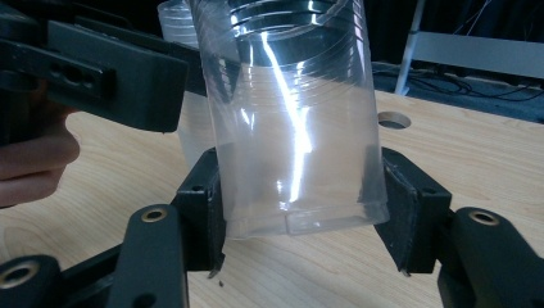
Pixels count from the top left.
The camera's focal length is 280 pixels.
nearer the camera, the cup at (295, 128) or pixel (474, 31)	cup at (295, 128)
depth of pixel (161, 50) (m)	0.149
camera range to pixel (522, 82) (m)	1.671
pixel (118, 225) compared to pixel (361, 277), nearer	pixel (361, 277)
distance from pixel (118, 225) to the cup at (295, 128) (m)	0.270
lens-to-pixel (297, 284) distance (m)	0.219
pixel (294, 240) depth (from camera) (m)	0.251
